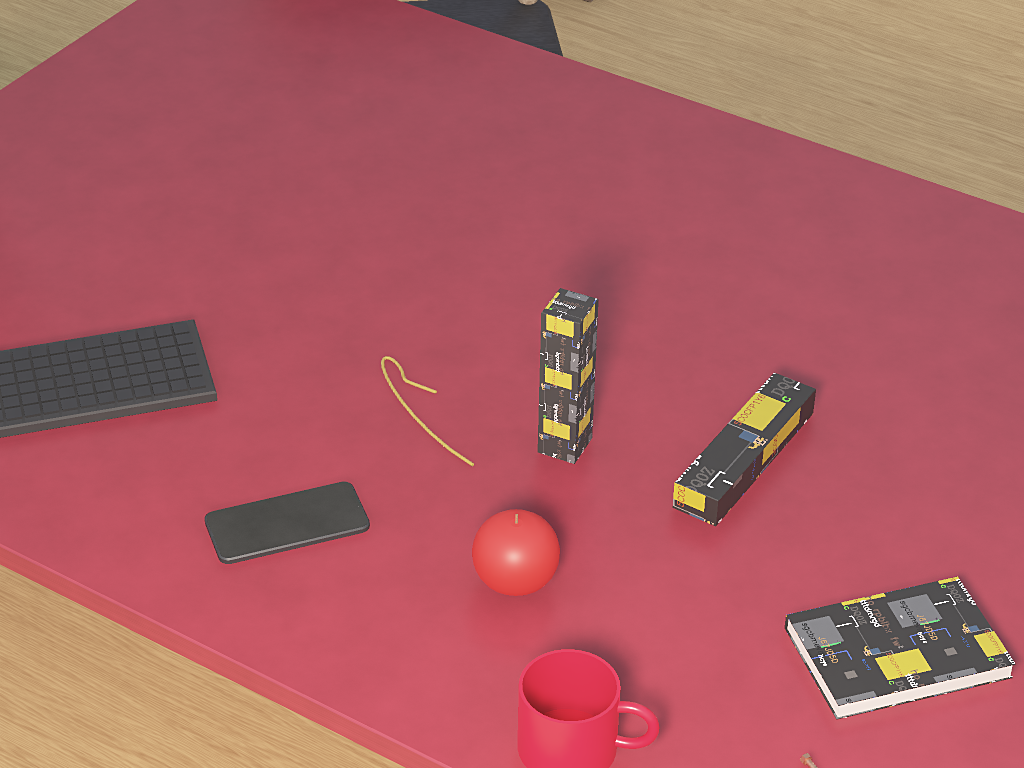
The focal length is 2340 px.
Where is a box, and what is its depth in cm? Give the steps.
Position in the image: (567, 375)
Edge pixels: (540, 374), (594, 377)
Size in the image = √((594 - 540)² + (377 - 374)²) = 54 px
True size ≈ 5.6 cm
Distance = focal length · true size / size in the image = 2340 · 5.6 / 54 = 242.7 cm
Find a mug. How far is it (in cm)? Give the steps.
Position in the image: (574, 699)
Edge pixels: (518, 708), (647, 708)
Size in the image = 647 - 518 = 129 px
True size ≈ 11.2 cm
Distance = focal length · true size / size in the image = 2340 · 11.2 / 129 = 203.2 cm
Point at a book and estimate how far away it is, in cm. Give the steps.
Position in the image: (898, 647)
Edge pixels: (807, 668), (989, 625)
Size in the image = √((989 - 807)² + (668 - 625)²) = 187 px
True size ≈ 17.9 cm
Distance = focal length · true size / size in the image = 2340 · 17.9 / 187 = 224.0 cm
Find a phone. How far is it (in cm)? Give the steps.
Position in the image: (286, 522)
Edge pixels: (211, 539), (361, 505)
Size in the image = √((361 - 211)² + (539 - 505)²) = 154 px
True size ≈ 15.1 cm
Distance = focal length · true size / size in the image = 2340 · 15.1 / 154 = 229.4 cm
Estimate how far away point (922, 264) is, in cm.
265.0
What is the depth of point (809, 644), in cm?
215.7
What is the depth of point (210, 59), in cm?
297.1
